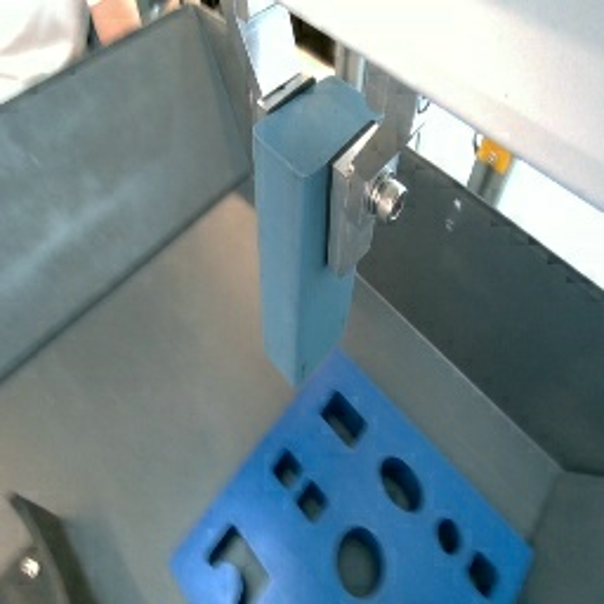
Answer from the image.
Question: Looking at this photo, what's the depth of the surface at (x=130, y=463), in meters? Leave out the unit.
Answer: 0.406

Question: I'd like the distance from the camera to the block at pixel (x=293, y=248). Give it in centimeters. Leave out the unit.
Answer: 13.1

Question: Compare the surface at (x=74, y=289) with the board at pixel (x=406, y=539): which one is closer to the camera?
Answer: board at pixel (x=406, y=539)

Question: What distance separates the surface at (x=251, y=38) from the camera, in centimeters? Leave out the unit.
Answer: 11.2

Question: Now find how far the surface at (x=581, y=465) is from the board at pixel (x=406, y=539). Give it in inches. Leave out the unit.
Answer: 8.3

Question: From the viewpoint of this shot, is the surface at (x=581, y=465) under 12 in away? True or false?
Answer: false

